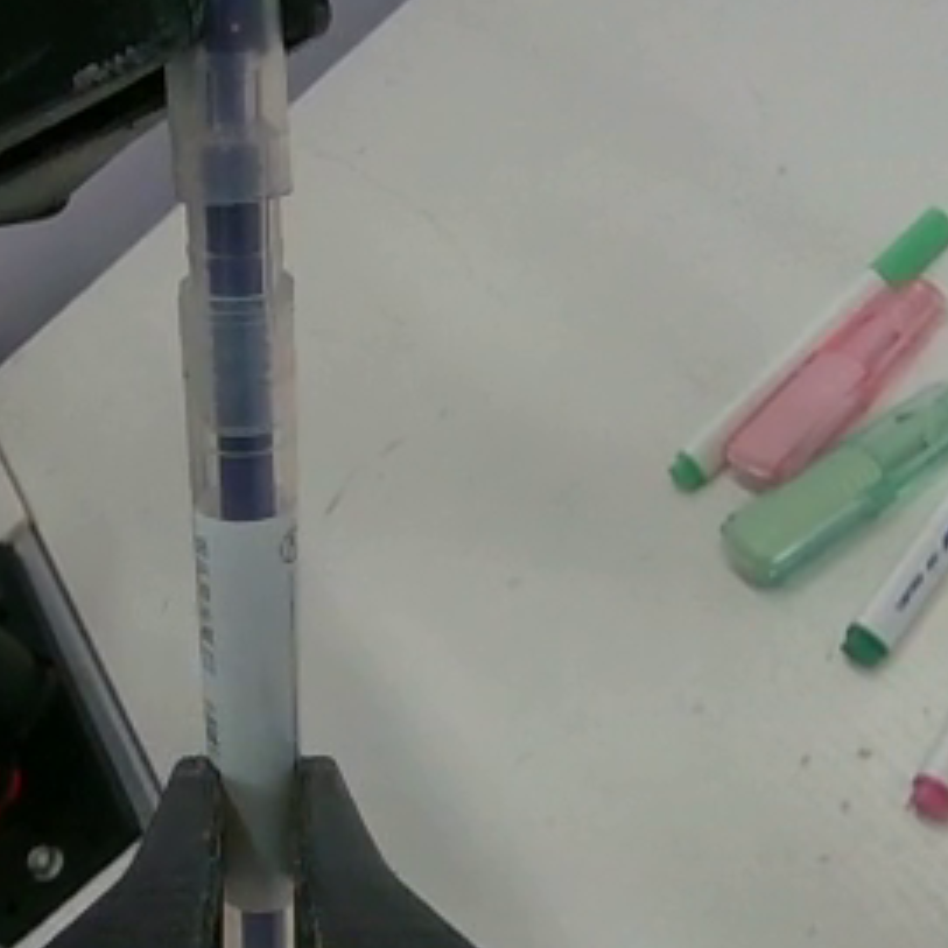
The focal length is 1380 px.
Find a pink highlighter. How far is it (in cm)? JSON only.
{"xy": [830, 390], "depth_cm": 43.1}
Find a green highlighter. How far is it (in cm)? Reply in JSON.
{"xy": [785, 529], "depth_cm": 41.3}
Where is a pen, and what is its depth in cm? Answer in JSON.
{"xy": [876, 627], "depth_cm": 38.3}
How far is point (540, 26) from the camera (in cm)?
63.9
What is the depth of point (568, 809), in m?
0.418
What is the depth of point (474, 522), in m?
0.500
